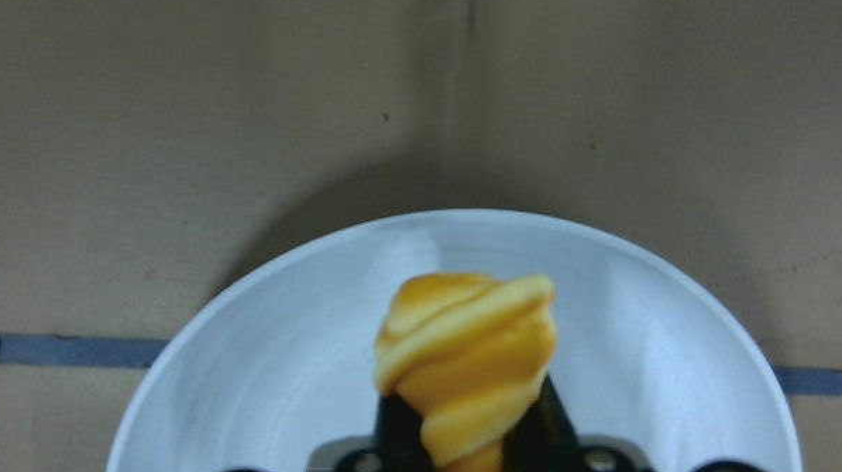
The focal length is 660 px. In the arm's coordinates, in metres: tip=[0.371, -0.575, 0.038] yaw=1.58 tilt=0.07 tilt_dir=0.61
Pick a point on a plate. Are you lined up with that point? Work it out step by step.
Plate: at (264, 379)
Spot straight below the gripper: (464, 407)
Gap right in the image ≈ -0.056 m
Gap up in the image ≈ -0.009 m (as if seen from straight overhead; perspective puts the point's pixel above the landing spot)
Image right, in the arm's axes = (cos(yaw), sin(yaw)) = (cos(1.58), sin(1.58)) = (-0.009, 1.000)
Image up, in the arm's axes = (-sin(yaw), cos(yaw)) = (-1.000, -0.009)
Move = gap right * image right + gap up * image up = -0.056 * (-0.009, 1.000) + (-0.009) * (-1.000, -0.009) = (0.010, -0.056) m
Target = tip + move = (0.371, -0.575) + (0.010, -0.056) = (0.381, -0.631) m
Distance to move = sqrt(0.010^2 + (-0.056)^2) = 0.057 m
Lined up (within 0.02 m)? 0.057 >= 0.02, so no
